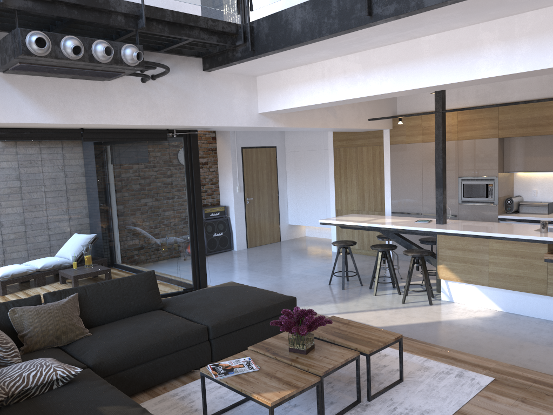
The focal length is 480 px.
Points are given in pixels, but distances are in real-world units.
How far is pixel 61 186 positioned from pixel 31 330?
2377mm

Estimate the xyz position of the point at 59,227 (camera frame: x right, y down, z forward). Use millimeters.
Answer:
(-2442, 139, 5380)

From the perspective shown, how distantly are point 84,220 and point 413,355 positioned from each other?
3.84 metres

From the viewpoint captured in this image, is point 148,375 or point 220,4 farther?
point 220,4

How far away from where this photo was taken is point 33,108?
4199mm

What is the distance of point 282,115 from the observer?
6.30m

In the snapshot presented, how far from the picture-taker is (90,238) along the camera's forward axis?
554 centimetres

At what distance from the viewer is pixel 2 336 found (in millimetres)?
3056

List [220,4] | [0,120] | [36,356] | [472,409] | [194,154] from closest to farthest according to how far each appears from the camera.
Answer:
[472,409] → [36,356] → [0,120] → [220,4] → [194,154]

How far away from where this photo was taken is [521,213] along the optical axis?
7.07 m

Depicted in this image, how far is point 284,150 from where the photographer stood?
35.2 feet

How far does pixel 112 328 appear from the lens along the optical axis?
12.4 ft

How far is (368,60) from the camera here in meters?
4.76

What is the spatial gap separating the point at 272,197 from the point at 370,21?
22.7 feet

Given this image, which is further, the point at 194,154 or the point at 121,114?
the point at 194,154

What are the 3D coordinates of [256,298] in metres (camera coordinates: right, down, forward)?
(-0.19, 0.77, 4.39)

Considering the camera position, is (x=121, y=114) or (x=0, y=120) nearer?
(x=0, y=120)

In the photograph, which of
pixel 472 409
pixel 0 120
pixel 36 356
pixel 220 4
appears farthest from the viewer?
pixel 220 4

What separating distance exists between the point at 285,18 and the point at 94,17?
1.66 meters

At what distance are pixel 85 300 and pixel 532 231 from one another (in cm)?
467

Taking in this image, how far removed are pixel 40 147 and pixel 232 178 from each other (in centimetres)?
482

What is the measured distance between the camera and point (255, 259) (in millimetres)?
8937

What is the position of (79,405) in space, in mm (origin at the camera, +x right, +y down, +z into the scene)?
(-1054, 1014, 2556)
